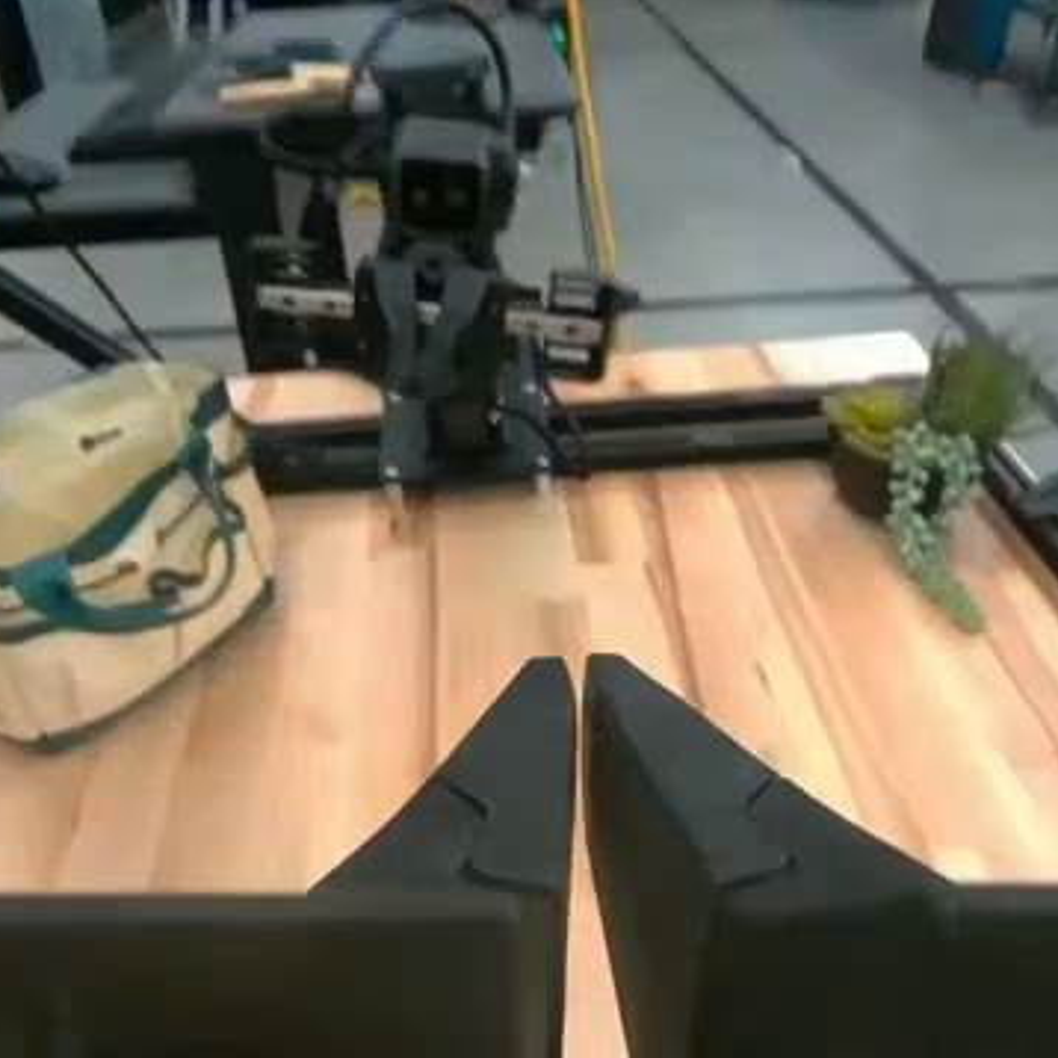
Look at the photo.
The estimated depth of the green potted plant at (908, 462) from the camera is 596 mm.
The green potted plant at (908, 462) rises 110 mm from the table.
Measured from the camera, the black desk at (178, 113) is 1034 mm away.
